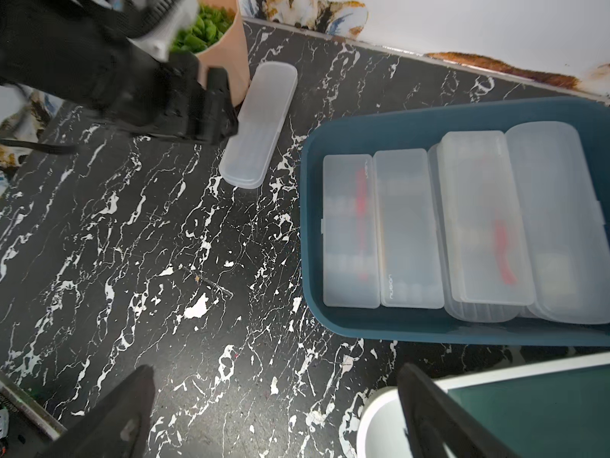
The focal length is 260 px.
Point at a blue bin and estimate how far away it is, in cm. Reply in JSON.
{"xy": [418, 128], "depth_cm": 33.1}
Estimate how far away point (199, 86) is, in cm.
22.6
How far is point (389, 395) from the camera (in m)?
0.243
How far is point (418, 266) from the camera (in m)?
0.307
